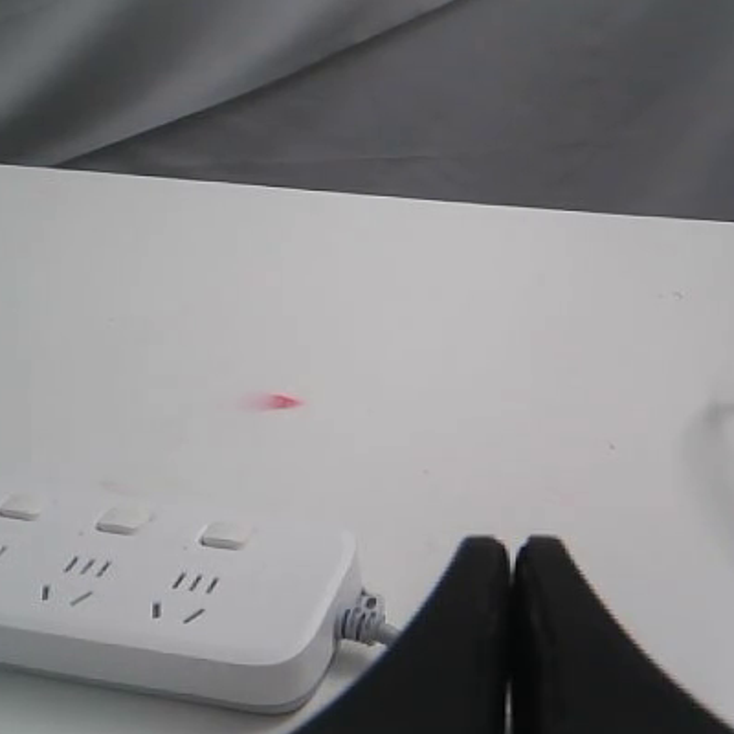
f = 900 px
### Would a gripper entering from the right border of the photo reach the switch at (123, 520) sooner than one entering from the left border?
no

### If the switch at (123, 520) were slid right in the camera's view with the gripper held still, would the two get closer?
yes

